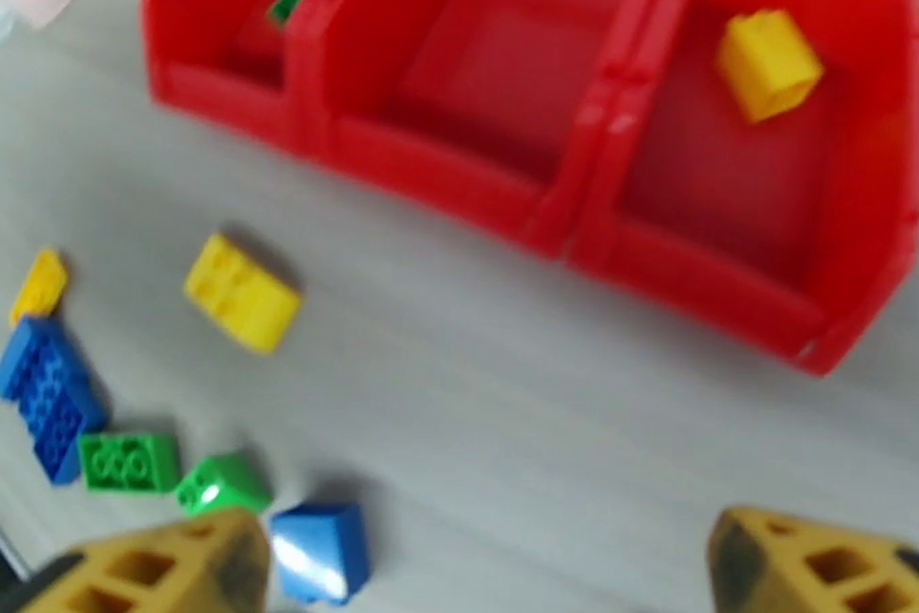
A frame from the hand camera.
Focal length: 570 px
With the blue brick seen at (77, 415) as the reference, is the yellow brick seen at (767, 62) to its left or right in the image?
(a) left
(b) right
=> (b) right
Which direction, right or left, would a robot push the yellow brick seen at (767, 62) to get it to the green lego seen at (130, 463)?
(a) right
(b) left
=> (b) left
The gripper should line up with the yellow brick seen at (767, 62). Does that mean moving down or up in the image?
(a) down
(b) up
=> (b) up
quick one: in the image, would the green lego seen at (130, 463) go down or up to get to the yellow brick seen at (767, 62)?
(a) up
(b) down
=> (a) up
